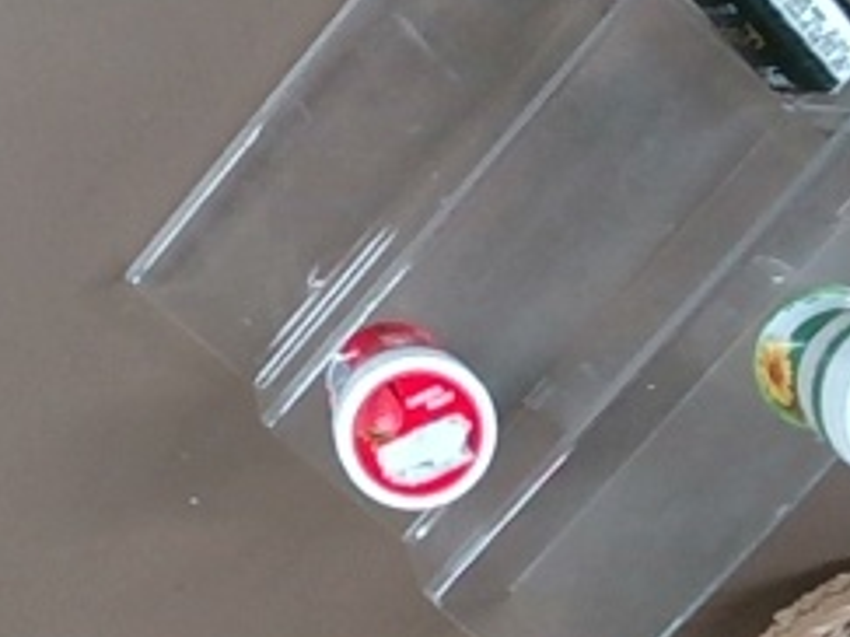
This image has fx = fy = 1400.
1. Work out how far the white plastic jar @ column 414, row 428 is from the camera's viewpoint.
412 millimeters.
